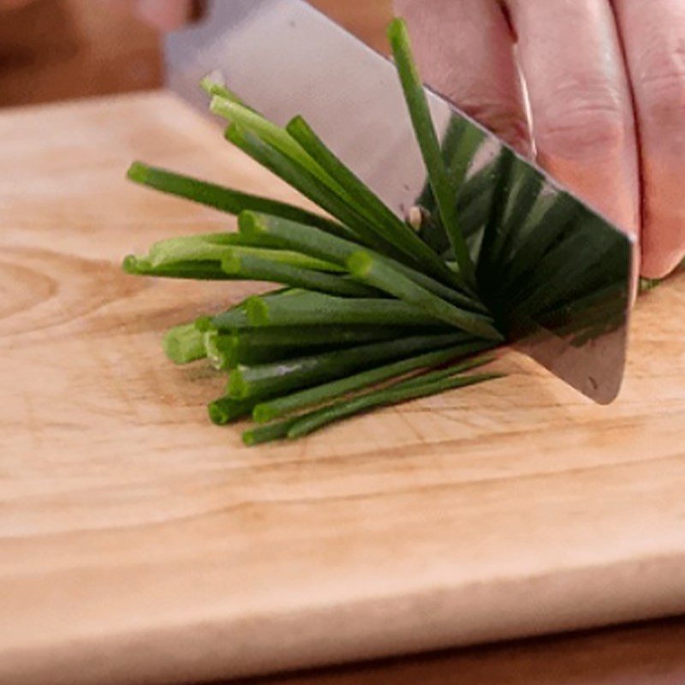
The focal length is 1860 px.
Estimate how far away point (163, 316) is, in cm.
36.9
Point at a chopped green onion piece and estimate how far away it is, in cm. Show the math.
Pixel: (429, 146)
Endpoints: (393, 20), (470, 285)
Size in the image = sqrt((470 - 393)^2 + (285 - 20)^2) = 276 px
Actual size: about 5.0 cm
Distance = focal length * actual size / size in the image = 1860 * 5.0 / 276 = 33.7 cm
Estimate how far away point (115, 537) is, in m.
0.308
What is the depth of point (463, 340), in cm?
34.9
